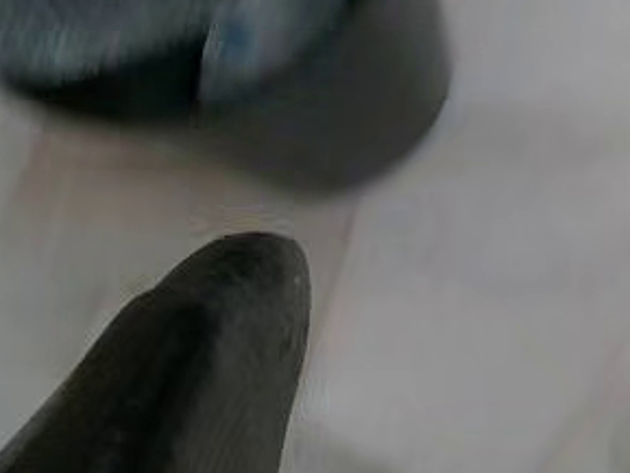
### Say the depth of pixel (153, 358).
Approximately 7.1 centimeters

### the depth at pixel (452, 258)?
Approximately 70.6 centimeters

### I'd like the distance from the camera to pixel (147, 1).
Approximately 50.6 centimeters

